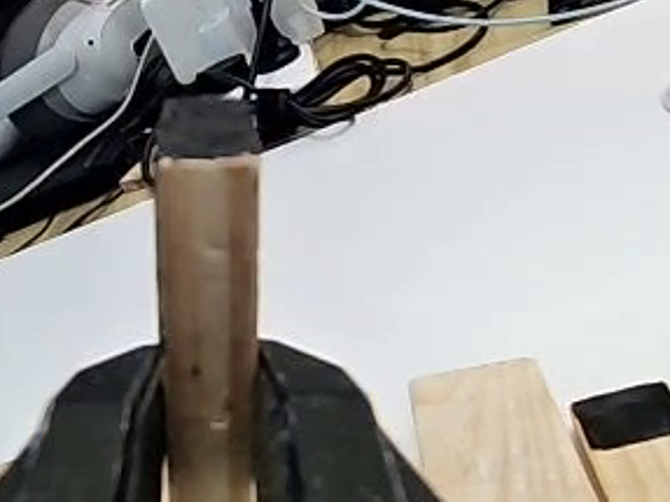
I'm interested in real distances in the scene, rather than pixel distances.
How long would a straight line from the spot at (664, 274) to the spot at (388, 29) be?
39.4 centimeters.
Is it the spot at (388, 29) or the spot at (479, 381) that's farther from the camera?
The spot at (388, 29).
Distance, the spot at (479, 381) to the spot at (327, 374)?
12.4 centimeters.
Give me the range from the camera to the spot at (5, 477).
6.5 centimeters.
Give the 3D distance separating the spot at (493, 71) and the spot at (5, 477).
39.9 centimeters.
